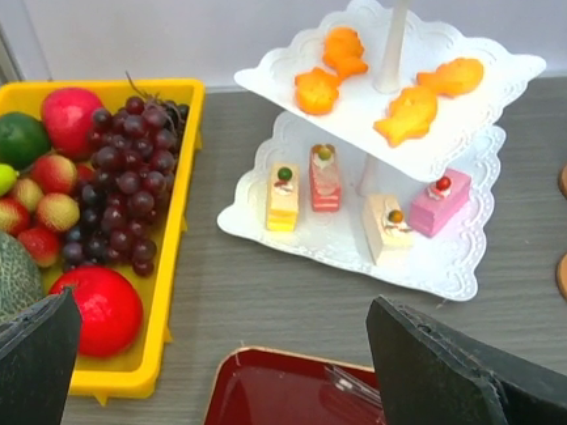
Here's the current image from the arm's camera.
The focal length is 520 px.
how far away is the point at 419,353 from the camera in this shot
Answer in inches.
The point at 419,353 sits about 4.5 in away.

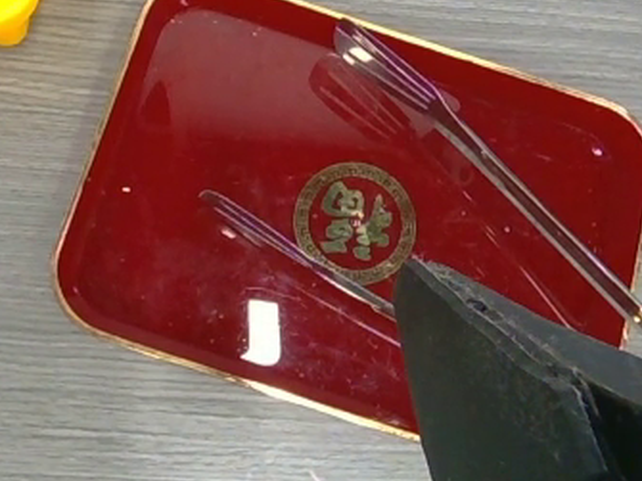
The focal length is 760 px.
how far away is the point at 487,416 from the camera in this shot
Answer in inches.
The point at 487,416 sits about 4.4 in away.

